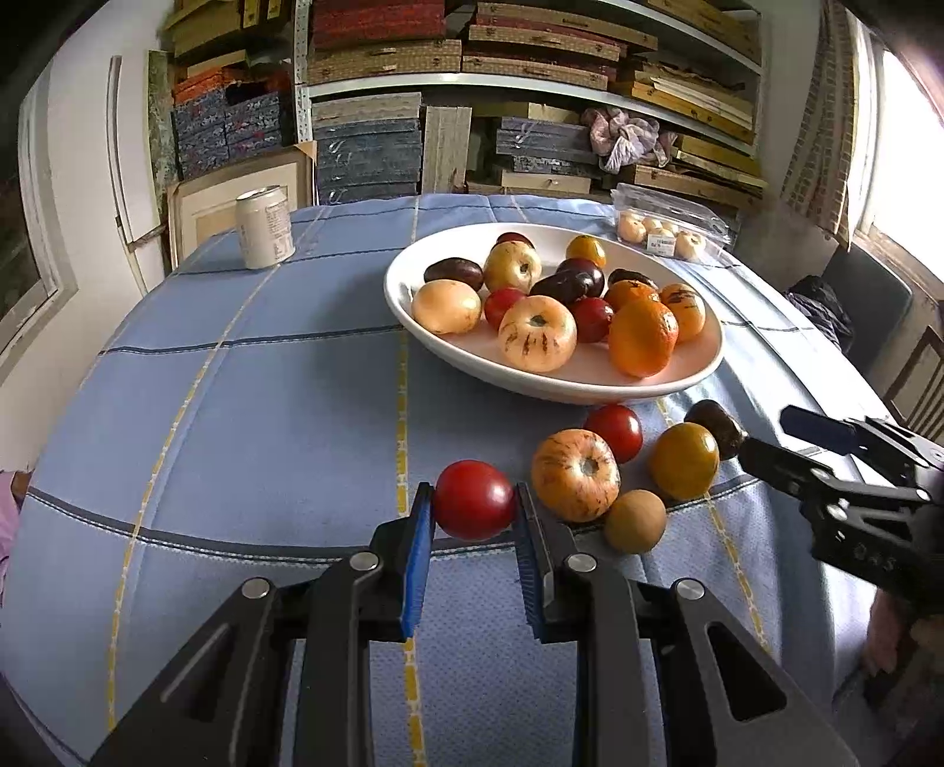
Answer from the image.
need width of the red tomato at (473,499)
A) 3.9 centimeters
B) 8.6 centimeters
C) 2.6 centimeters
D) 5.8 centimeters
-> C
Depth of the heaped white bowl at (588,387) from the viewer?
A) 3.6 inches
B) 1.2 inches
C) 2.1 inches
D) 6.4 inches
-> D
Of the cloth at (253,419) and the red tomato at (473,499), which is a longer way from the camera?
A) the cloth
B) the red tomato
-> A
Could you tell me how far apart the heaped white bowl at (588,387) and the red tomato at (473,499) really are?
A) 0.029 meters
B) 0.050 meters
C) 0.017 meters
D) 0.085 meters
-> D
